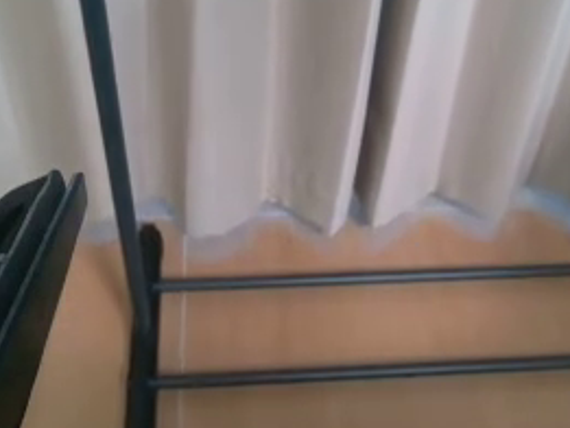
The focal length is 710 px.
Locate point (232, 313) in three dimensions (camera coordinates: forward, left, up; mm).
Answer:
(1086, 80, -151)

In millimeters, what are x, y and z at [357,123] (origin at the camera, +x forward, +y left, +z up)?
(1002, -100, 127)

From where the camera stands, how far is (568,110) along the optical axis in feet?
3.70

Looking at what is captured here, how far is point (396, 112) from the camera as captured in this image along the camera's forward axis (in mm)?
986

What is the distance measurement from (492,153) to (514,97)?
112 millimetres

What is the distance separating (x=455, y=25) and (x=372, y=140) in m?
0.20

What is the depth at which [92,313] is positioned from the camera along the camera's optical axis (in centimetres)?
108.5

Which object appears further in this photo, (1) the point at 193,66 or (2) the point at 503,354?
(2) the point at 503,354

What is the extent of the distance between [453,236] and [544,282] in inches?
6.54

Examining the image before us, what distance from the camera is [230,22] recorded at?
90.7 cm

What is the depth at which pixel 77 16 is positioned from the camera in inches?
35.34

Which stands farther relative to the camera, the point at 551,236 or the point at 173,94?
the point at 551,236

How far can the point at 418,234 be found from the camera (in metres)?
1.22

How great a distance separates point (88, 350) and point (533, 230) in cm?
76.4

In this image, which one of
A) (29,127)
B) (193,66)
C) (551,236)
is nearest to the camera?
(193,66)

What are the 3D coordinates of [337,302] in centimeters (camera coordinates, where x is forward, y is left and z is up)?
(110.6, -8.0, -13.7)

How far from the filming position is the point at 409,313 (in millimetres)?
1097

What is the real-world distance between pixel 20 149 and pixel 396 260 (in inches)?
24.25

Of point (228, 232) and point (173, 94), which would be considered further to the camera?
point (228, 232)

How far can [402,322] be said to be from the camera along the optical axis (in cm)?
108.7

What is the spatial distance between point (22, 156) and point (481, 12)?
702 millimetres

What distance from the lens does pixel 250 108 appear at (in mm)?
1026

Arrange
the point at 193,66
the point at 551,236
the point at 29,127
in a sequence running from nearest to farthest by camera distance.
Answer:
the point at 193,66 < the point at 29,127 < the point at 551,236
